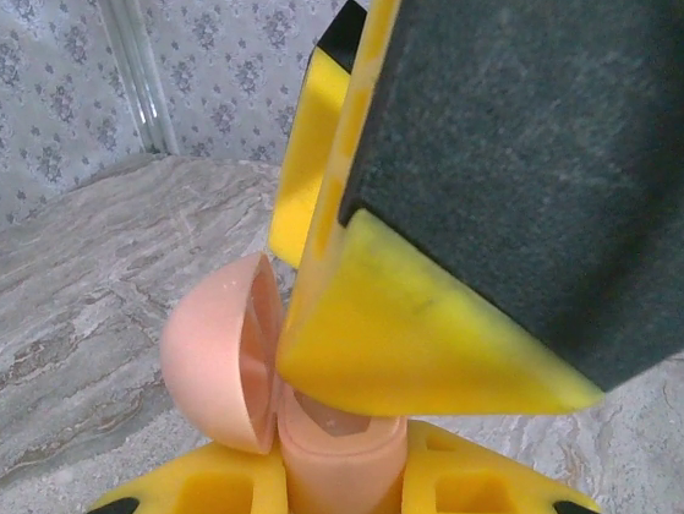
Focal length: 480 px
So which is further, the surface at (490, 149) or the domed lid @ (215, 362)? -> domed lid @ (215, 362)
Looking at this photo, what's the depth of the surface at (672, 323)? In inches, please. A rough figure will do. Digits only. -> 2
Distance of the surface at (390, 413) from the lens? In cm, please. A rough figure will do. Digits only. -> 6
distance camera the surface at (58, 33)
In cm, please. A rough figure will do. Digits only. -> 65
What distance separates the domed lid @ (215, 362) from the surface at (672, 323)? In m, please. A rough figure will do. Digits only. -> 0.05
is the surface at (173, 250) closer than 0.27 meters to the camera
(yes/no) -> No
